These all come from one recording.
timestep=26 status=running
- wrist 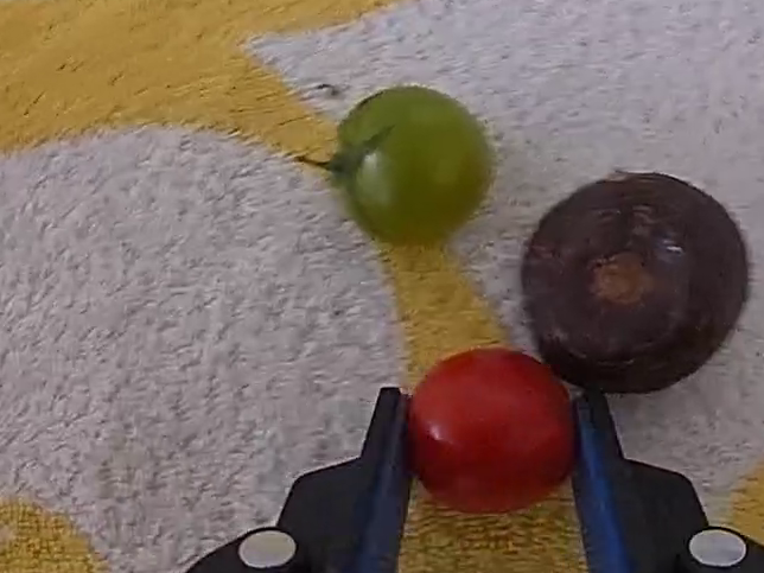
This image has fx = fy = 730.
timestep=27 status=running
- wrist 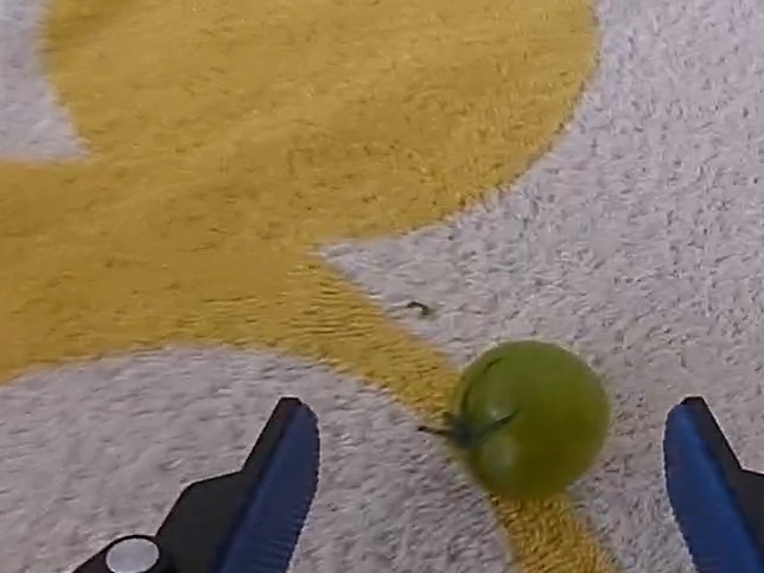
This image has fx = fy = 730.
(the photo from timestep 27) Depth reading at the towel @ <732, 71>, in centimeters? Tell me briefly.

Roughly 19.2 cm.

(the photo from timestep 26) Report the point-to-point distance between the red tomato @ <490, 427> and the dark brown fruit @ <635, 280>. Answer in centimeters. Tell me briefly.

3.5 cm or so.

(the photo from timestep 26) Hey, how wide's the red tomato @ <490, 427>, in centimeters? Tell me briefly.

2.6 cm or so.

